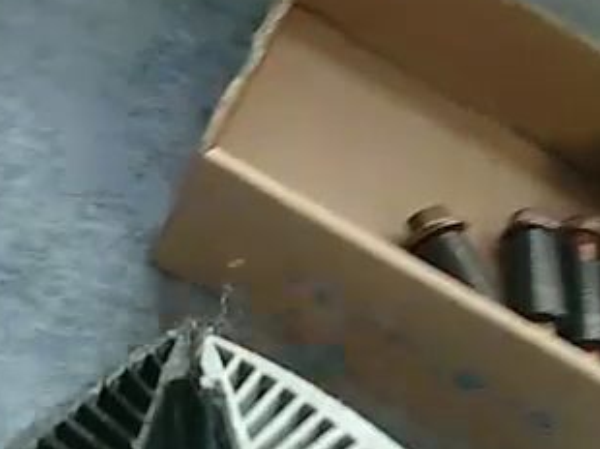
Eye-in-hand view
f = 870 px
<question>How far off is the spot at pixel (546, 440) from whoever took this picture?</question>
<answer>About 9.7 in.</answer>
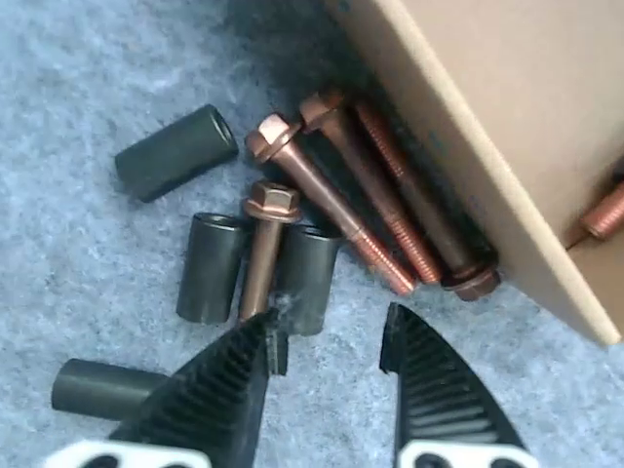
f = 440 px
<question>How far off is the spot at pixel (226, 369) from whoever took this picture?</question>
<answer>About 3.7 in.</answer>
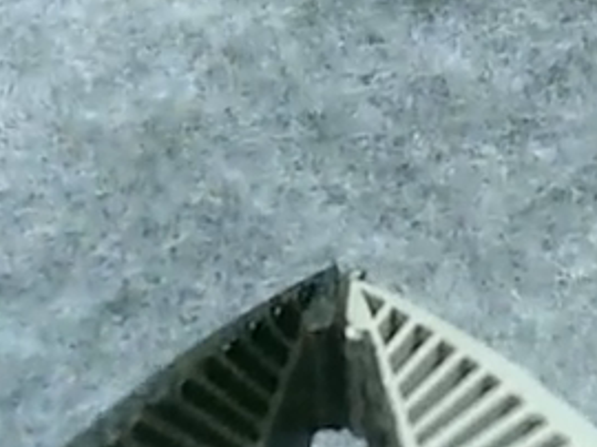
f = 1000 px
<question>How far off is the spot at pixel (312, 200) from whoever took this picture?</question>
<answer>About 6.1 in.</answer>
